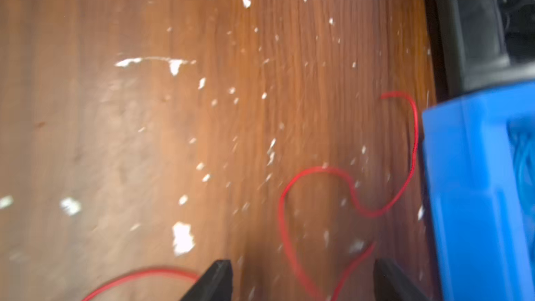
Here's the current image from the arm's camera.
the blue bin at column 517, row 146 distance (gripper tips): 22 centimeters.
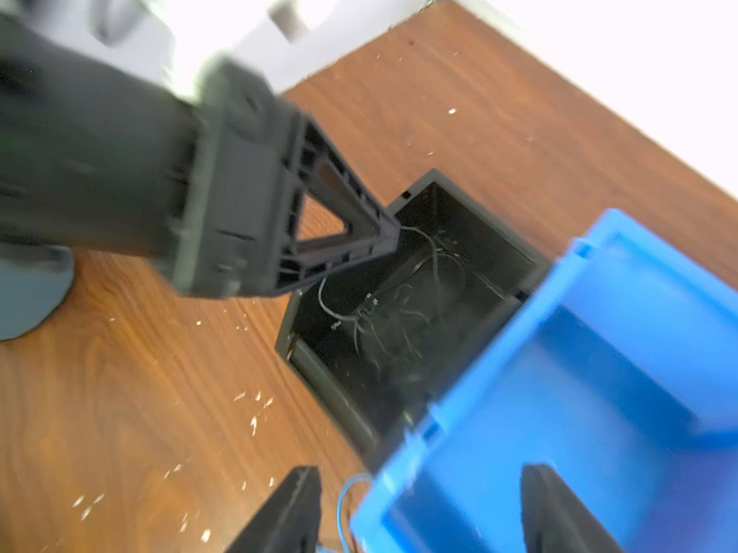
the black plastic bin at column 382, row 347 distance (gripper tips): 23 centimeters.
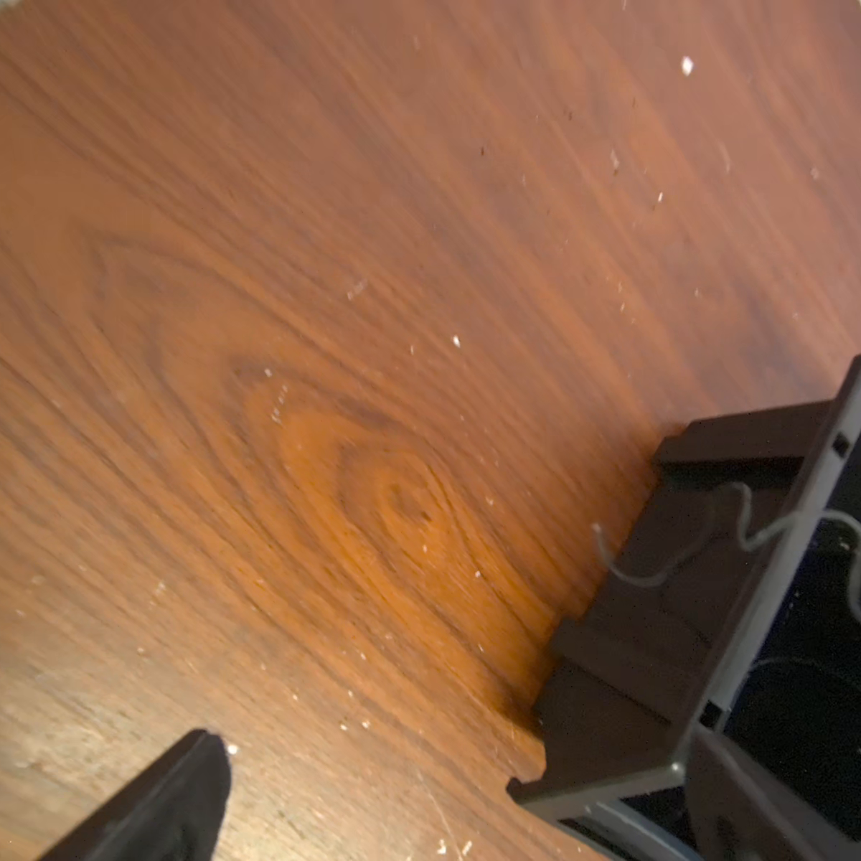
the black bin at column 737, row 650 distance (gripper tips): 9 centimeters.
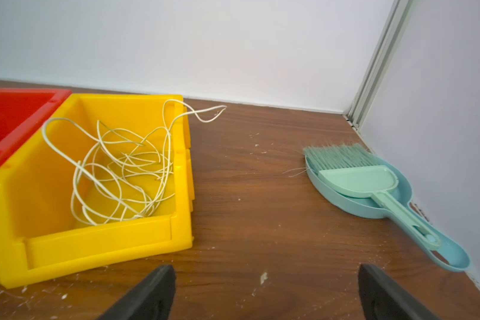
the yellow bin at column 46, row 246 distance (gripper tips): 16 centimeters.
